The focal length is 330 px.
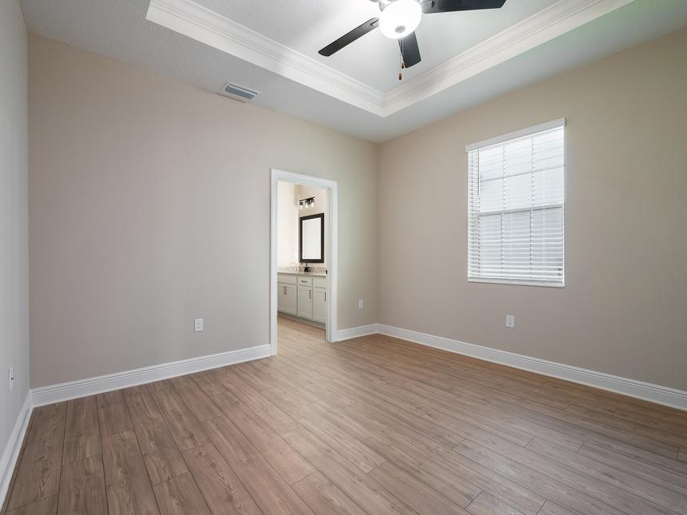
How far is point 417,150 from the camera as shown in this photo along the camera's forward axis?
4368mm

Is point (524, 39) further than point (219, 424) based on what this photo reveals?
Yes

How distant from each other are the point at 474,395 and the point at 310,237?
13.8ft

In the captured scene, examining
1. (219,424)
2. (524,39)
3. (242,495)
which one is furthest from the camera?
(524,39)

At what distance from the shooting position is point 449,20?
2.65 meters

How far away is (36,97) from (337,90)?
2.57 metres

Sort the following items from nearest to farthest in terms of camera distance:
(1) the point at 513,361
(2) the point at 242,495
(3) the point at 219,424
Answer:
1. (2) the point at 242,495
2. (3) the point at 219,424
3. (1) the point at 513,361

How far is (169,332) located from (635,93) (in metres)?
4.51

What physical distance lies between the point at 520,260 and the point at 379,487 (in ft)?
8.83

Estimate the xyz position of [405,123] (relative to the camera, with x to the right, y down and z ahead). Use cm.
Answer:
(79, -171, 419)

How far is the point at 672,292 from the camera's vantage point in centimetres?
255

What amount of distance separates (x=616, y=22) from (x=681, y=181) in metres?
1.27

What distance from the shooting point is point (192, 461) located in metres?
1.79

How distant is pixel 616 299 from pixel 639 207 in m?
0.78

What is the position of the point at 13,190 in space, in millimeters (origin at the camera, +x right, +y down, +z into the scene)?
(-2011, -407, 1924)

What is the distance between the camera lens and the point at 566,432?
2151mm

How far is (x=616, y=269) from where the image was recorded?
9.19 feet

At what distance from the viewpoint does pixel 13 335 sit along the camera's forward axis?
6.13ft

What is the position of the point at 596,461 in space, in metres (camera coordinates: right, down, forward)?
(1.41, 1.14, 1.86)

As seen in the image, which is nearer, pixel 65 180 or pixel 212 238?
pixel 65 180

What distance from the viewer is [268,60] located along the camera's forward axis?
289 centimetres

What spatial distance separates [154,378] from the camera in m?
2.91

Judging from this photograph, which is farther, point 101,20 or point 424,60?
point 424,60
